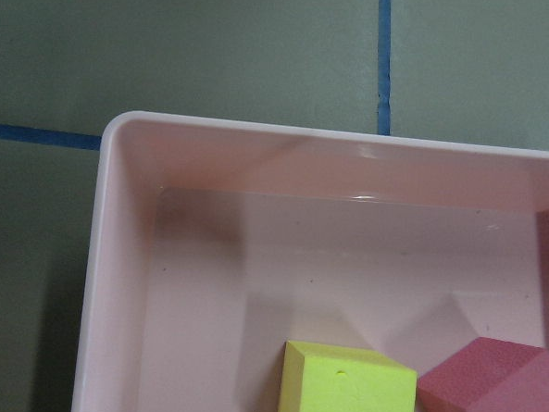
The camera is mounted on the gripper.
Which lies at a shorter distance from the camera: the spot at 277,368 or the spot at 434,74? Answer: The spot at 277,368
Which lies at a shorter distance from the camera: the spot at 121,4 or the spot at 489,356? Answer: The spot at 489,356
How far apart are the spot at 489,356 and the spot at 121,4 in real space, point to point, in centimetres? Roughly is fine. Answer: About 35 cm
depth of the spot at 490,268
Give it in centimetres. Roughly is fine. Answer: About 31 cm
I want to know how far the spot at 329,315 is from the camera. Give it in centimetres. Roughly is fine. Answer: About 29 cm
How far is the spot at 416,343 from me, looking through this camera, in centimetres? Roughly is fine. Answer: About 30 cm
